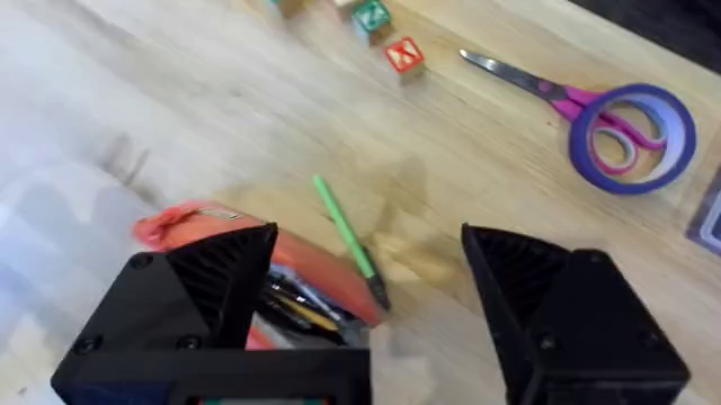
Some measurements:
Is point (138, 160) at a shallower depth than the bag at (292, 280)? no
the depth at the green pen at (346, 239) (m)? about 0.396 m
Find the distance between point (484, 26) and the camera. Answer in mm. about 423 mm
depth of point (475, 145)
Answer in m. about 0.405 m
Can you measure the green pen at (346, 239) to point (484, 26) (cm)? about 25.9 cm
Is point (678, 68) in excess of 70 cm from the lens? no
